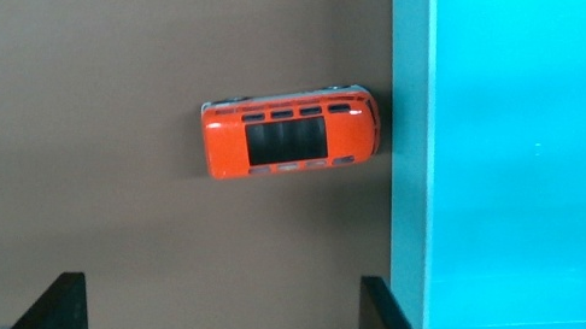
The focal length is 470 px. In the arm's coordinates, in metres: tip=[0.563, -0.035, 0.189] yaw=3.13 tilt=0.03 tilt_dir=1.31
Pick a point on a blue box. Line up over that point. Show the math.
Blue box: pixel (515, 224)
Going straight down, the gripper lands at: (239, 178)
Error right in the picture ≈ 0.214 m
Error up in the picture ≈ -0.056 m
Picture right, in the arm's axes = (cos(yaw), sin(yaw)) = (cos(3.13), sin(3.13)) = (-1.000, 0.012)
Picture up, in the arm's axes = (-sin(yaw), cos(yaw)) = (-0.012, -1.000)
Move = error right * picture right + error up * picture up = 0.214 * (-1.000, 0.012) + (-0.056) * (-0.012, -1.000) = (-0.213, 0.059) m
New position = tip + move = (0.563, -0.035) + (-0.213, 0.059) = (0.350, 0.024) m
Distance to move = sqrt((-0.213)^2 + 0.059^2) = 0.221 m
Lined up before moving (within 0.02 m)? 0.221 >= 0.02, so no
